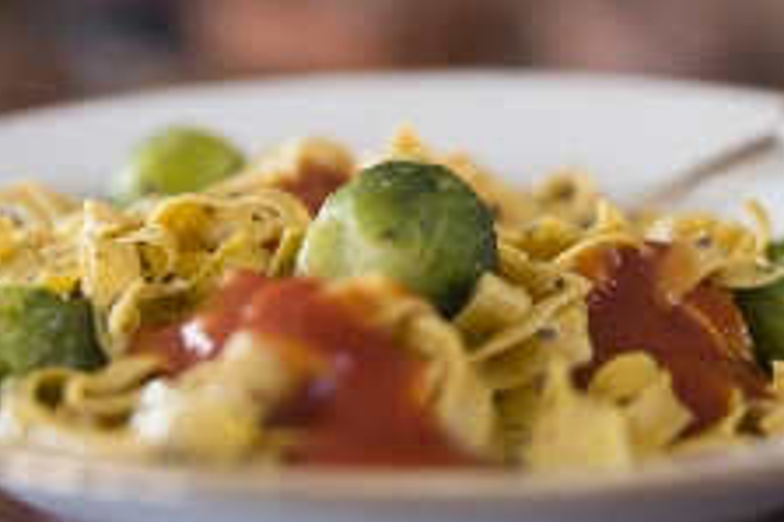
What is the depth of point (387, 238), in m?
0.413
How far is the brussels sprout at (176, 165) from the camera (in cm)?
51.0
